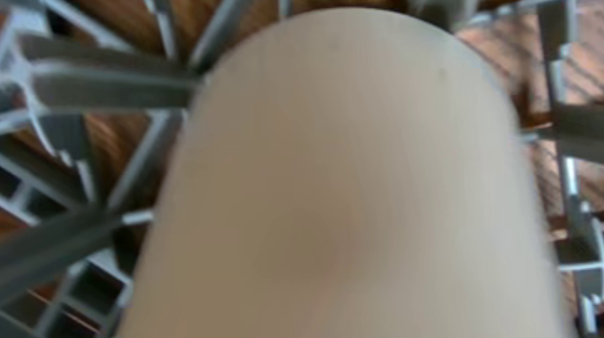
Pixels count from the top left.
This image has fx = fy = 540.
Operator: Who's farther from the camera here, the spot at pixel (531,105) or the small white cup seen at (347,242)?
Robot: spot at pixel (531,105)
Operator: Camera distance of the spot at pixel (402,157)? Give it in meters.
Robot: 0.08
Operator: What depth would a depth sensor at the camera report for the spot at pixel (319,105)? Give it in meters.
Robot: 0.09
Operator: Of the spot at pixel (82,139) and the spot at pixel (411,87), which has the smaller depth?
Robot: spot at pixel (411,87)
Operator: Estimate how far the small white cup seen at (347,242) lies from the spot at pixel (531,105) in the physical scene. Give it in meters.
Robot: 0.13
